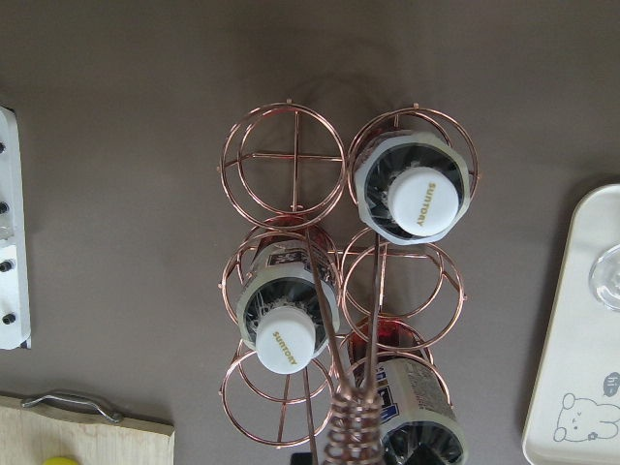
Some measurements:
How far away from the viewer does point (x=77, y=289) sit? Use inches. Round it. Leave out the unit. -> 19
hey which is further back, point (x=525, y=281) or point (x=83, y=426) -> point (x=83, y=426)
Distance of point (x=458, y=32) from the lens? Use inches. Round it. Leave out the unit. -> 15
Determine whether point (x=185, y=105) or point (x=168, y=321) is closer to the camera. -> point (x=185, y=105)
What's the camera's distance to point (x=2, y=68)? Use inches. Round it. Leave out the unit. -> 17
How much is the distance from point (x=83, y=426) to point (x=77, y=289)? Use inches. Round it. Leave out the unit. -> 6
Say how far point (x=168, y=321) is from point (x=458, y=32). Use inches. Round it. Leave out the unit. -> 15
